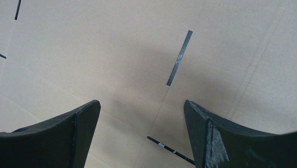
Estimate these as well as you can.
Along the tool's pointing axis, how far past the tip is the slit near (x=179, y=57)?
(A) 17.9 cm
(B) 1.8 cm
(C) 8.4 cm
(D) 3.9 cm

(D) 3.9 cm

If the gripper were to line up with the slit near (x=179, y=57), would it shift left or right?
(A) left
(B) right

(B) right

